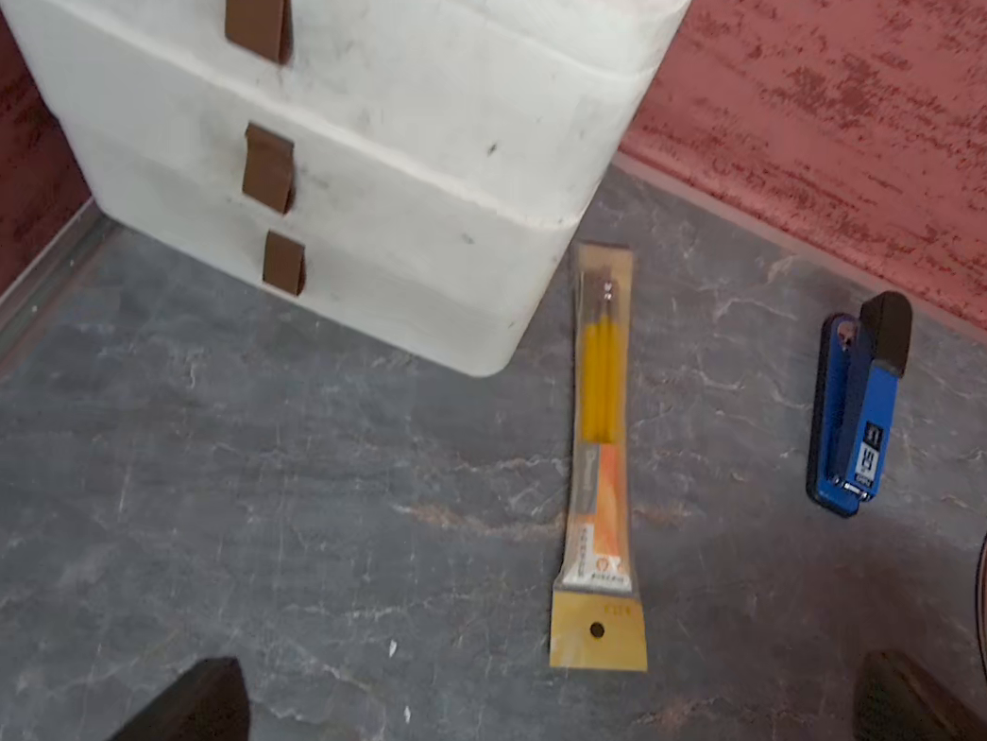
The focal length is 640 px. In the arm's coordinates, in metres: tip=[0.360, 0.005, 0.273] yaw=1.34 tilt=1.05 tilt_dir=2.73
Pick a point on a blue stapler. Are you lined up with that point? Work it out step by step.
Blue stapler: at (862, 341)
Going straight down, the gripper lands at: (391, 723)
Offset right in the image ≈ 0.301 m
Offset up in the image ≈ 0.220 m
Image right, in the arm's axes = (cos(yaw), sin(yaw)) = (cos(1.34), sin(1.34)) = (0.229, 0.973)
Image up, in the arm's axes = (-sin(yaw), cos(yaw)) = (-0.973, 0.229)
Move = offset right · image right + offset up · image up = 0.301 · (0.229, 0.973) + 0.220 · (-0.973, 0.229) = (-0.145, 0.343) m
Target = tip + move = (0.360, 0.005) + (-0.145, 0.343) = (0.215, 0.348) m
Distance to move = √((-0.145)² + 0.343²) = 0.372 m
Lined up (within 0.02 m)? 0.372 ≥ 0.02, so no
